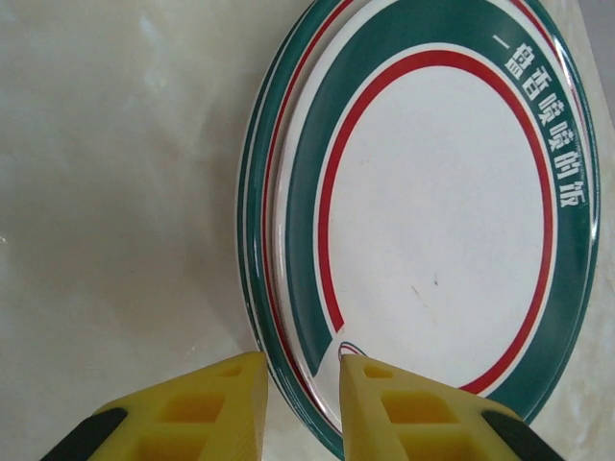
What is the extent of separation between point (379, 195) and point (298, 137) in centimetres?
5.4

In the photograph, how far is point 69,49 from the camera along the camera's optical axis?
0.10 meters

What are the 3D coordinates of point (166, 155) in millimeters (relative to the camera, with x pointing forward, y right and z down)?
(115, -41, -24)

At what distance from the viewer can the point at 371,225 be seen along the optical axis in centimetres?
14.4

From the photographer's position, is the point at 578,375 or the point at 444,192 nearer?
the point at 444,192

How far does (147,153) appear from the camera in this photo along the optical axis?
11.2 cm

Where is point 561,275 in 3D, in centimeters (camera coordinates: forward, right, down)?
(19.5, 13.6, 2.2)

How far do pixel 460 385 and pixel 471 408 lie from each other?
0.12m

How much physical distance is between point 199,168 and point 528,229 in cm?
16.4

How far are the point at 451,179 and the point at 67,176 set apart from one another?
0.474 ft

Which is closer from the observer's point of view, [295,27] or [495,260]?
[295,27]

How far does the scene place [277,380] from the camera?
108 millimetres

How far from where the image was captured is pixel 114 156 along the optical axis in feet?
0.35

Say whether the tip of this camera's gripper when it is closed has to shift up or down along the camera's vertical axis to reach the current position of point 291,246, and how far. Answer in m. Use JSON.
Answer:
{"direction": "up", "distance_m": 0.031}

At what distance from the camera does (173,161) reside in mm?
116

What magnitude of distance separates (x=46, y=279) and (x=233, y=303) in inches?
2.15

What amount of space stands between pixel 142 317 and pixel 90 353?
0.054ft

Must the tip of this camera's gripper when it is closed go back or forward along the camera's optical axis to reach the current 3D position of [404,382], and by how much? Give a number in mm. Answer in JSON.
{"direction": "back", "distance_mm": 19}

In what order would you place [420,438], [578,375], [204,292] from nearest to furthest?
[420,438] < [204,292] < [578,375]

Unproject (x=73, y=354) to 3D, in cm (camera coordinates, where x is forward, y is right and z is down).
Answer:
(10.4, -6.3, 3.4)

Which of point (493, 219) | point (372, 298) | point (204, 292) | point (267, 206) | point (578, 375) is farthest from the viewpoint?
point (578, 375)

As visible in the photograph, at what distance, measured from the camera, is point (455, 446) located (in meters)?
0.06

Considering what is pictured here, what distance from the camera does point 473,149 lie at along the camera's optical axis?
0.558ft

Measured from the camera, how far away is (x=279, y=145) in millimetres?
100

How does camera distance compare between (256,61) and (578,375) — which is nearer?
(256,61)

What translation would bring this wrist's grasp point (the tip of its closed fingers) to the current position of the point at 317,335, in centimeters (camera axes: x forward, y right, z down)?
(2.2, 0.4, -0.3)

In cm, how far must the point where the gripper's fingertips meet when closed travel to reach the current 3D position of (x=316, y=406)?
2.6
